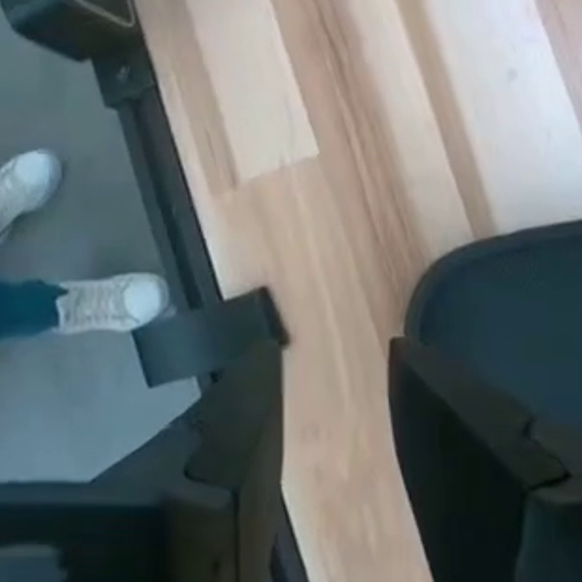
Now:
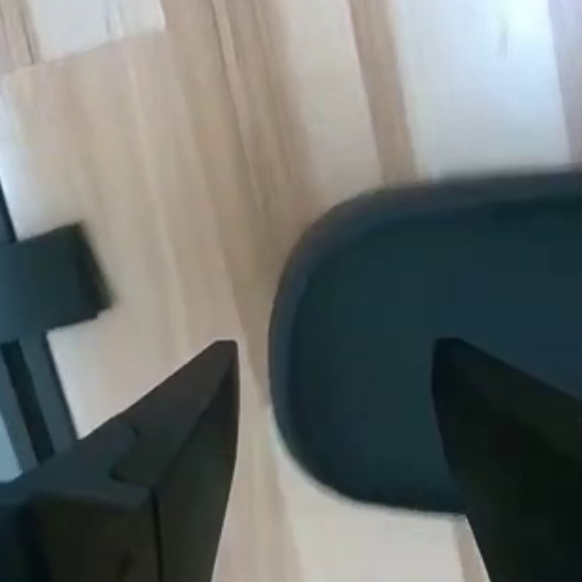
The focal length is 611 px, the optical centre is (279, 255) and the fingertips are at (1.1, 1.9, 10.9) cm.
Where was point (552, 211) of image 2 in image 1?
out of view
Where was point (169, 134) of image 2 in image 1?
[324, 223]
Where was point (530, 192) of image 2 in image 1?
[571, 230]
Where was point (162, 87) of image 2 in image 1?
[318, 193]
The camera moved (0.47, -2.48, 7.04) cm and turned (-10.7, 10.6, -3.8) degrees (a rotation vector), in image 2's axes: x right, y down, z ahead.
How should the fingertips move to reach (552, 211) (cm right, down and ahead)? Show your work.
Match in image 1: out of view, so can't triangulate
Depth by eye ≈ 12.1 cm
Right of the camera = (x - centre x) * depth / focal length = (552 - 279) * 12.1 / 611 = 5.4 cm
Down from the camera = (y - centre y) * depth / focal length = (211 - 255) * 12.1 / 611 = -0.9 cm
Offset = (right, down, depth) - fingertips = (5.4, -0.9, 12.1) - (1.1, 1.9, 10.9) = (4.3, -2.8, 1.2) cm
Between the fingers? no
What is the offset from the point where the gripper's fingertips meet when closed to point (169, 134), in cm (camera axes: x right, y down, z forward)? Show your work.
Match in image 1: (324, 223)
Lens distortion: small
With the camera's turn undone = (324, 223) rotated by (10.7, -10.6, 3.8) degrees = (216, 105)
Shift in x = 216 - 169 = 47 px
Pixels from centre = 216 - 279 = -63 px
Depth = (focal length * move right - pixels from centre * move ahead) / shift = (611 * 0.47 - (-63) * 7.04) / 47 = (287.17 - (-443.52)) / 47 = 730.69 / 47 = 15.5 cm
Right of the camera = (x - centre x) * depth / focal length = (169 - 279) * 15.5 / 611 = -2.8 cm
Down from the camera = (y - centre y) * depth / focal length = (134 - 255) * 15.5 / 611 = -3.1 cm
Offset = (right, down, depth) - fingertips = (-2.8, -3.1, 15.5) - (1.1, 1.9, 10.9) = (-3.9, -5.0, 4.6) cm
Between the fingers? no
